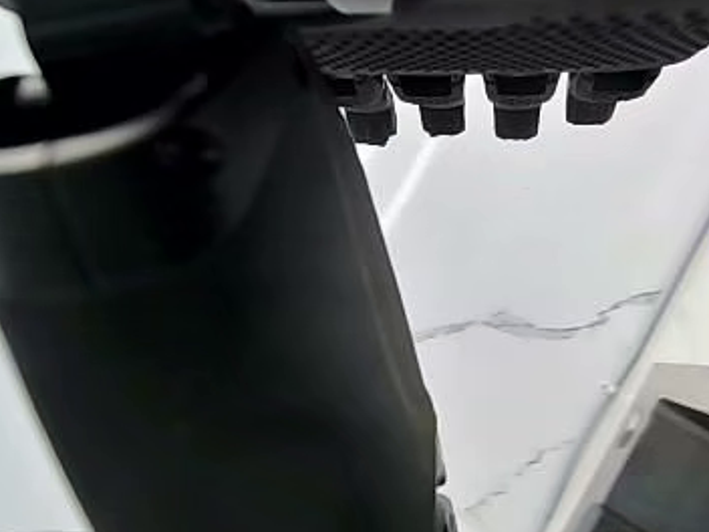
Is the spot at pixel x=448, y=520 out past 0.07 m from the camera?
yep

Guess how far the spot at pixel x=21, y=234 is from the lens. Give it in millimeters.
Approximately 53 mm.

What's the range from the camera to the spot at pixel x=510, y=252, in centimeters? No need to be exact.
Approximately 53 cm.

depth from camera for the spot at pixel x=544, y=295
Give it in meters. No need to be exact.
0.52 m from the camera.

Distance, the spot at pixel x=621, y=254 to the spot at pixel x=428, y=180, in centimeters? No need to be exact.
I'd say 19 cm.

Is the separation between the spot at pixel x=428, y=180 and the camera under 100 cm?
yep

